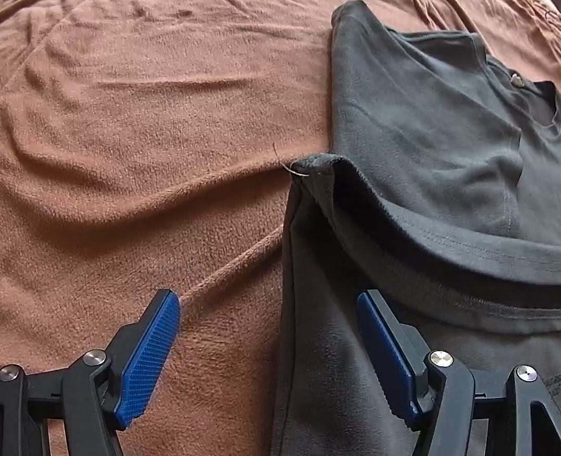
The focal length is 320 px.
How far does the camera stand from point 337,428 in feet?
0.387

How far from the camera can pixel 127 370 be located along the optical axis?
0.228ft

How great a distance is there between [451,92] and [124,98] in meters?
0.262

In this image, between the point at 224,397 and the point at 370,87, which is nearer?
the point at 224,397

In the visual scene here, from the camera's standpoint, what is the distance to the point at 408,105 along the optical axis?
0.211 metres

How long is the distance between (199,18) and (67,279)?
0.755ft

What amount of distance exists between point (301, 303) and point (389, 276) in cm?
4.7

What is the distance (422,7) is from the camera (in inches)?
12.07

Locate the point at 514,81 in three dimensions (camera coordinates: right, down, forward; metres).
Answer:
(0.294, -0.175, 0.284)

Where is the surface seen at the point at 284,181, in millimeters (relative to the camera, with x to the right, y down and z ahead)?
(2, -26, 176)

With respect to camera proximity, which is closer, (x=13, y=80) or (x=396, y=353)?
(x=396, y=353)

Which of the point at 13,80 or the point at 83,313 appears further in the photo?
the point at 13,80

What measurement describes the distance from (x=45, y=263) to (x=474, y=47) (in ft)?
1.383

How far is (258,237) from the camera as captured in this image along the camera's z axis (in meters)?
0.164

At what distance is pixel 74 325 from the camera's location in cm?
13.1

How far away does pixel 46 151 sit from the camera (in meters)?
0.154

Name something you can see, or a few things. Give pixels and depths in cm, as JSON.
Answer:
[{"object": "brown blanket", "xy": [138, 119], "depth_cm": 17.6}, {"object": "grey T-shirt", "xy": [444, 140], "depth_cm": 20.5}]

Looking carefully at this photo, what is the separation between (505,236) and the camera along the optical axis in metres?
0.180
